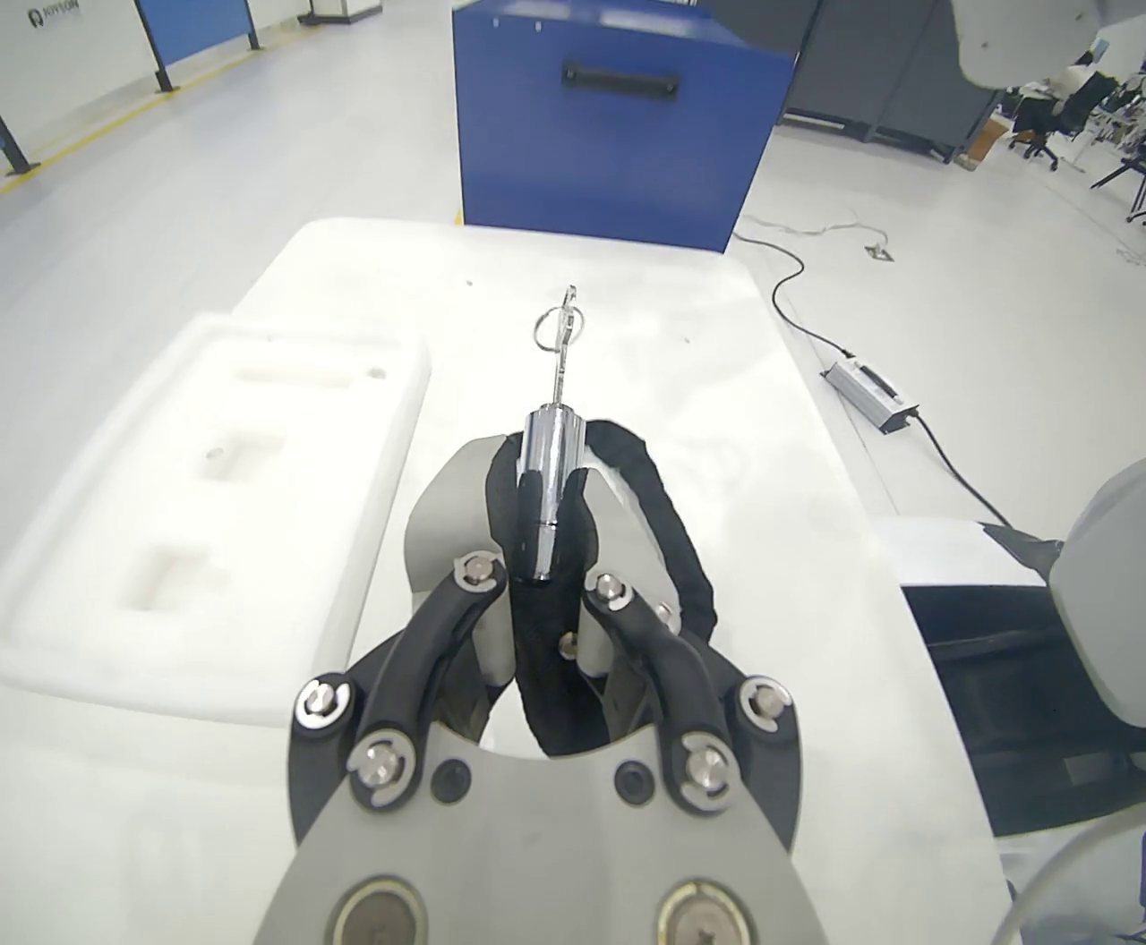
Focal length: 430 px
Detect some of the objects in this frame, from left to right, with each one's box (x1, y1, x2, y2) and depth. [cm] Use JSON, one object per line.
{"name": "white foam tray", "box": [0, 317, 429, 726], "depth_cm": 25.1}
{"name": "blue metal box", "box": [453, 0, 794, 251], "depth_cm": 51.9}
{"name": "dark gray cabinet", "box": [785, 0, 997, 158], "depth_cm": 280.3}
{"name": "silver power adapter", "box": [822, 357, 919, 434], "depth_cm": 130.1}

